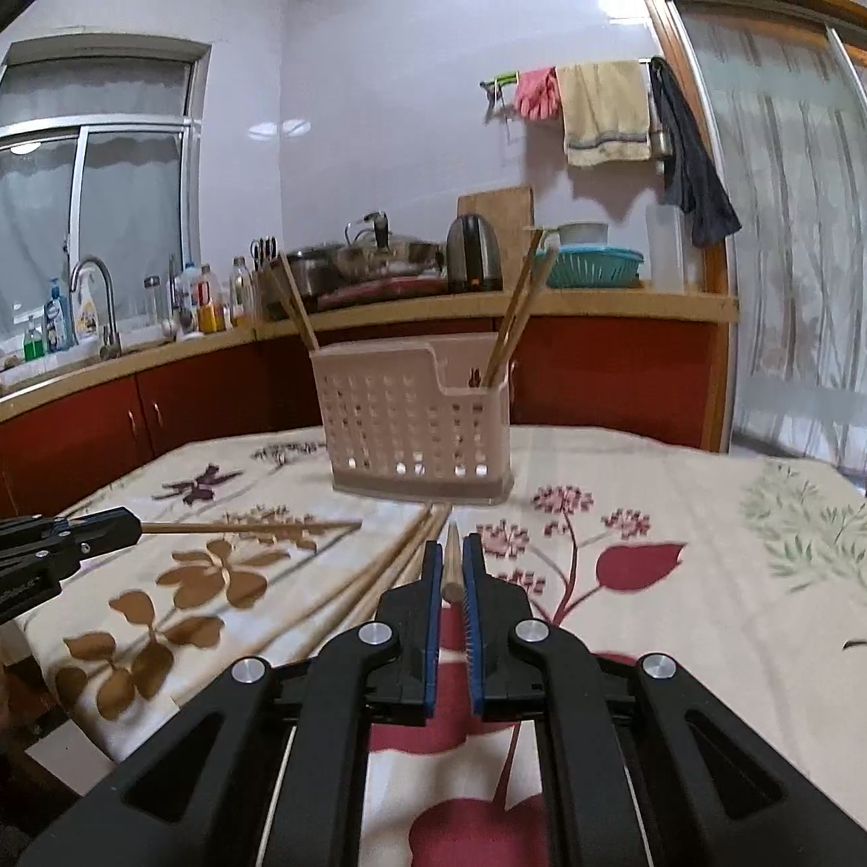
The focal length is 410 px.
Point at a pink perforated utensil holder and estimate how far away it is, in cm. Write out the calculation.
Pixel: (411, 433)
Edges: (407, 338), (415, 500)
Span in the image = √((415 - 407)² + (500 - 338)²) = 162 px
Real span ≈ 14.9 cm
Depth = focal length · real span / span in the image = 410 · 14.9 / 162 = 37.7 cm
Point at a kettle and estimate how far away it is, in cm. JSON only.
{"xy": [473, 263], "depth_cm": 95.4}
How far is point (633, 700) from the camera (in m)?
0.06
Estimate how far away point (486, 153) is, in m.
1.07
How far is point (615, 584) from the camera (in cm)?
24.6
